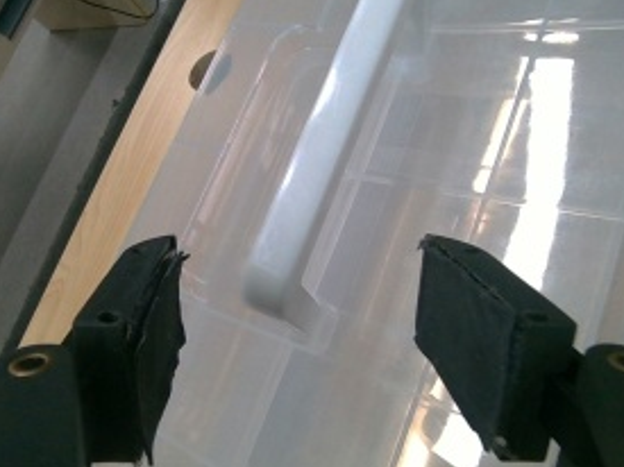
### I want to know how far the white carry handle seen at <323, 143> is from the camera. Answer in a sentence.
The white carry handle seen at <323, 143> has a depth from the camera of 13.5 centimetres.

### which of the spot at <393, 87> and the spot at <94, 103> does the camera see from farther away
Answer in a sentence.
When the spot at <393, 87> and the spot at <94, 103> are compared by camera distance, the farther is the spot at <94, 103>.

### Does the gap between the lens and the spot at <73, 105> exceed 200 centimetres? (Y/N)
N

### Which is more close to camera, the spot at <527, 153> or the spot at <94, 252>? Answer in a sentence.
From the camera's viewpoint, the closer of the spot at <527, 153> and the spot at <94, 252> is the spot at <527, 153>.

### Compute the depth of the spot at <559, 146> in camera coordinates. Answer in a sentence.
The spot at <559, 146> has a depth from the camera of 33.8 centimetres.

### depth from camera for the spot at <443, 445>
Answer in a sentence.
In camera coordinates, the spot at <443, 445> has a depth of 29.3 centimetres.

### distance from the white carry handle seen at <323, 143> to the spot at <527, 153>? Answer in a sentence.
The straight-line distance between the white carry handle seen at <323, 143> and the spot at <527, 153> is 25.1 centimetres.

